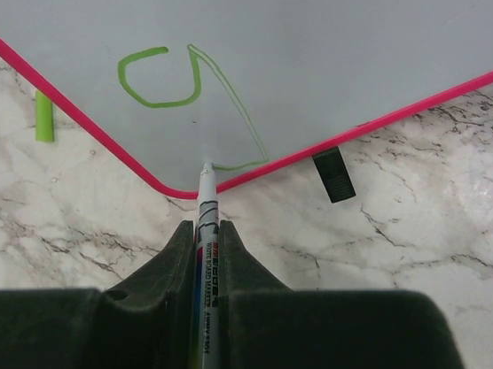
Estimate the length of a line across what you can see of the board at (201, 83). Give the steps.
Actual size: about 20.2 cm
Edge pixels: (33, 83), (488, 83)
Size in pixels = 488 - 33 = 455 px
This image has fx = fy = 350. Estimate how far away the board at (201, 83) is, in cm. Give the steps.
Distance from the camera = focal length * actual size / size in pixels = 350 * 20.2 / 455 = 15.5 cm
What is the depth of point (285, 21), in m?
0.134
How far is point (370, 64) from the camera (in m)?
0.149
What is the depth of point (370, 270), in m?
0.189
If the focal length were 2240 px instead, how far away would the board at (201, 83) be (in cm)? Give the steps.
Distance from the camera = focal length * actual size / size in pixels = 2240 * 20.2 / 455 = 99.4 cm
